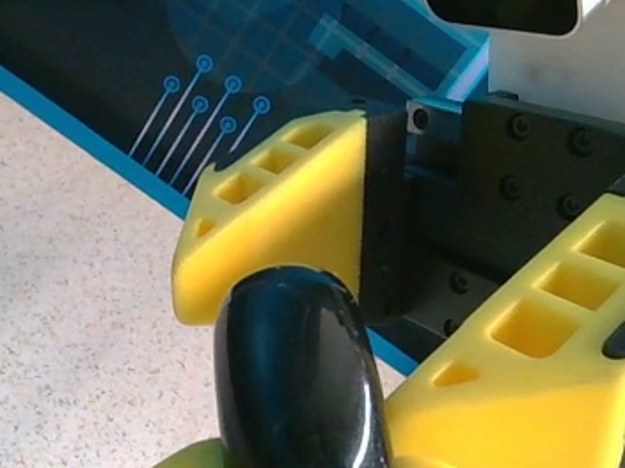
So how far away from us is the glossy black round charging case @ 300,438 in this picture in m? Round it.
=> 0.07 m
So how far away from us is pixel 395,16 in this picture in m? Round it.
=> 0.67 m
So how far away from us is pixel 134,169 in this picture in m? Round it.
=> 0.76 m
